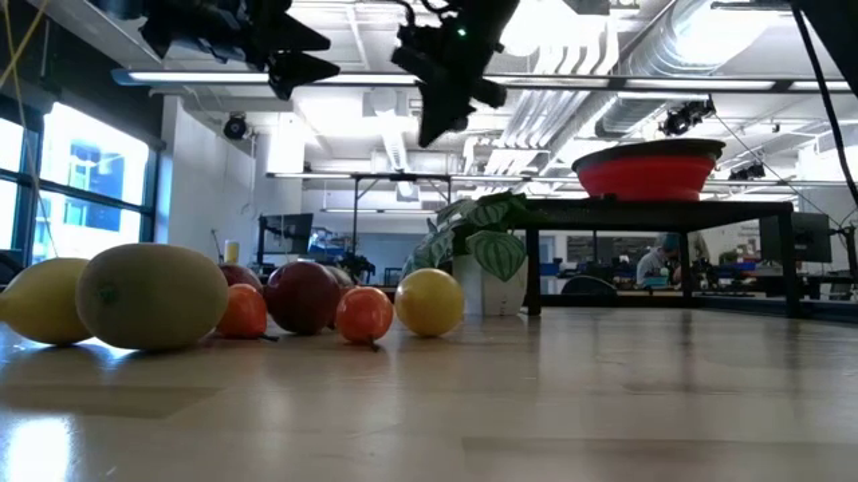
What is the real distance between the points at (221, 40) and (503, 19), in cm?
31.6
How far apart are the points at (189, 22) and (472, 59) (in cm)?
32.0
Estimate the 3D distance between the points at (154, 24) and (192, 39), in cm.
4.2
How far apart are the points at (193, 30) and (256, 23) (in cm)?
9.9
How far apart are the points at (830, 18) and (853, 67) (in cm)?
5.1
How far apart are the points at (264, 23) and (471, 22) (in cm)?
21.9
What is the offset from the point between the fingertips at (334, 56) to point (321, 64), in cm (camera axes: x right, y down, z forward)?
-2.2, -0.1, 2.7
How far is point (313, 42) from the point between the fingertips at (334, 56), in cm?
3.7
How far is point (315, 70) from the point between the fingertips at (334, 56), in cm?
3.9
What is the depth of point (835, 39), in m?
0.409
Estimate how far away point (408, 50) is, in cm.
43.6
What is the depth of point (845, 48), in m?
0.404
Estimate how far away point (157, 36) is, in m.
0.504
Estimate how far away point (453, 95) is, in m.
0.496
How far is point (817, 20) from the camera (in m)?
0.420
